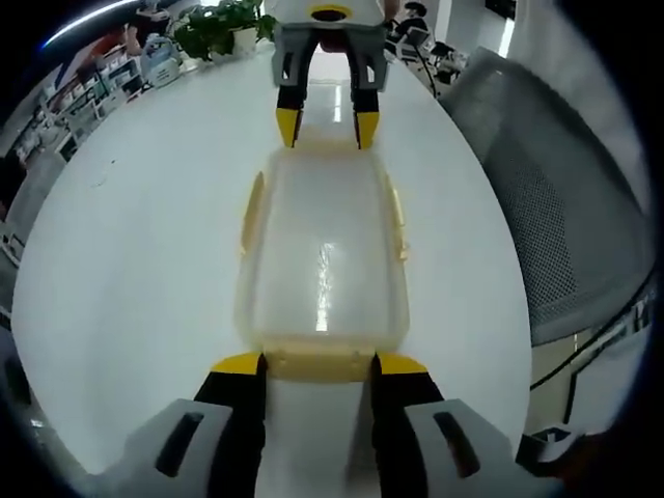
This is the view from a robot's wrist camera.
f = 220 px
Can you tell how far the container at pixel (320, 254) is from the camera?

14.4 cm

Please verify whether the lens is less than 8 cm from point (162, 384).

No

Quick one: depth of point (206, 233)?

16.0 cm

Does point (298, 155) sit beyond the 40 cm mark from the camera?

No

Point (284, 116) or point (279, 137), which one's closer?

Point (284, 116)

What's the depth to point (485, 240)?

16.5 cm

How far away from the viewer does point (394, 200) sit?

17.0 cm

